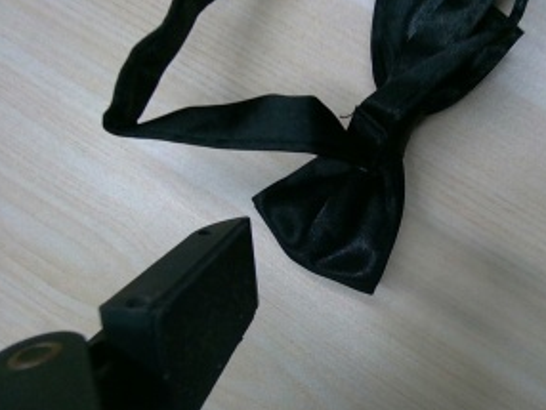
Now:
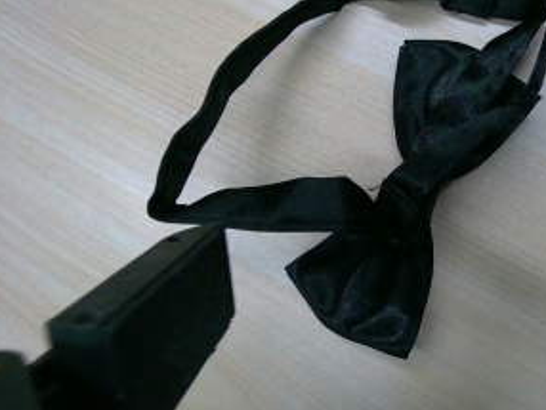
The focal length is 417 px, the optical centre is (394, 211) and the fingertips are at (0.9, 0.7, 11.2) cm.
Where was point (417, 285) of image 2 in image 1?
[386, 220]
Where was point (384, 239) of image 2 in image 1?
[353, 167]
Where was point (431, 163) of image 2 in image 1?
[404, 90]
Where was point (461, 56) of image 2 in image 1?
out of view
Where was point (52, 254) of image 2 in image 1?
[7, 179]
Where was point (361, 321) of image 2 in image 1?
[327, 254]
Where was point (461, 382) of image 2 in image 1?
[426, 321]
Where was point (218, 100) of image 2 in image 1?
[184, 16]
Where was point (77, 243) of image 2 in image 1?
[33, 168]
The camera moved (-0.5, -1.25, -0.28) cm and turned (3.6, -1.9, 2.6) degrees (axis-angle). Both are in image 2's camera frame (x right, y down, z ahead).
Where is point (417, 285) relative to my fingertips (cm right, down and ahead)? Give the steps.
In image 1: (386, 220)
Lens distortion: small
Corrected for the turn = (386, 220) rotated by (-3.6, 1.9, -2.6) degrees = (401, 246)
Parallax in y = 246 - 285 = -39 px
Pixels from centre = 246 - 211 = 35 px
Depth = (focal length * move down - pixels from centre * move ahead) / parallax = (417 * (-1.25) - 35 * (-0.28)) / (-39) = (-521.25 - (-9.8)) / (-39) = -511.45 / (-39) = 13.1 cm
Right of the camera = (x - centre x) * depth / focal length = (417 - 394) * 13.1 / 417 = 0.7 cm
Down from the camera = (y - centre y) * depth / focal length = (285 - 211) * 13.1 / 417 = 2.3 cm
Offset = (right, down, depth) - fingertips = (0.7, 2.3, 13.1) - (0.9, 0.7, 11.2) = (-0.2, 1.6, 1.9) cm
Between the fingers? no
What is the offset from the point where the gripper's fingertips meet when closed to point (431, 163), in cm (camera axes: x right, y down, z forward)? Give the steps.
In image 1: (404, 90)
Lens distortion: small
Corrected for the turn = (404, 90) rotated by (-3.6, 1.9, -2.6) degrees = (413, 117)
Parallax in y = 117 - 163 = -46 px
Pixels from centre = 117 - 211 = -94 px
Depth = (focal length * move down - pixels from centre * move ahead) / parallax = (417 * (-1.25) - (-94) * (-0.28)) / (-46) = (-521.25 - 26.32) / (-46) = -547.57 / (-46) = 11.9 cm
Right of the camera = (x - centre x) * depth / focal length = (431 - 394) * 11.9 / 417 = 1.1 cm
Down from the camera = (y - centre y) * depth / focal length = (163 - 211) * 11.9 / 417 = -1.4 cm
Offset = (right, down, depth) - fingertips = (1.1, -1.4, 11.9) - (0.9, 0.7, 11.2) = (0.2, -2.1, 0.7) cm
Between the fingers? maybe
